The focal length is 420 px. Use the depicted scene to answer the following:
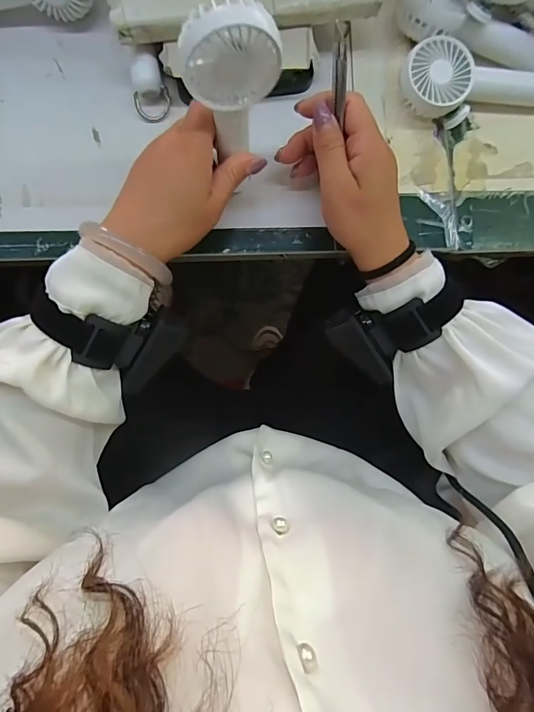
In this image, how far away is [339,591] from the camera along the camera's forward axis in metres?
0.221

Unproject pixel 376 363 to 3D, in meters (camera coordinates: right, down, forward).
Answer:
(0.090, 0.005, 0.352)

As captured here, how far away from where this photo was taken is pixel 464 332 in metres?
0.306

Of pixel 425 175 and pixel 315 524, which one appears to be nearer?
pixel 315 524

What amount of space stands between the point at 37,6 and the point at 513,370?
18.34 inches

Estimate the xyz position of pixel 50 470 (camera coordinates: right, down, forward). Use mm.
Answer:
(-141, 74, 273)

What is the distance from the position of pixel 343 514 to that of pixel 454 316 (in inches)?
6.50

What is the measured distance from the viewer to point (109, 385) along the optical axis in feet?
0.990

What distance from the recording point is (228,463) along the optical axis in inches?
13.29

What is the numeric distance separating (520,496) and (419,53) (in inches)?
13.46

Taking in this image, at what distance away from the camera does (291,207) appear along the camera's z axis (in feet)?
1.149

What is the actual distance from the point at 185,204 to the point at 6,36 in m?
0.266

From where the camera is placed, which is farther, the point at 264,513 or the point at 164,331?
the point at 164,331

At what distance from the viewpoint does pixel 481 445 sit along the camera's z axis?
324 millimetres

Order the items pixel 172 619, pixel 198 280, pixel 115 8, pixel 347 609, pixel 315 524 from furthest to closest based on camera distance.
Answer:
1. pixel 198 280
2. pixel 115 8
3. pixel 315 524
4. pixel 347 609
5. pixel 172 619

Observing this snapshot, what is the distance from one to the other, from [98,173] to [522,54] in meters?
0.383

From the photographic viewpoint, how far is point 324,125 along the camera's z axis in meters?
0.287

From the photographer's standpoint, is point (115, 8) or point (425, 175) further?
point (425, 175)

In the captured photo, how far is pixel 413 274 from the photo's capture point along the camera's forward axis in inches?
11.92

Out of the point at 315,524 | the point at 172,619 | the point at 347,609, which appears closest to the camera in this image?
the point at 172,619

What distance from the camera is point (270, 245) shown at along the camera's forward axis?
1.148 ft

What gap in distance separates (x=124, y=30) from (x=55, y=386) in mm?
271

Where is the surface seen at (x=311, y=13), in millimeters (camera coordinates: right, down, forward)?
(35, -269, 308)
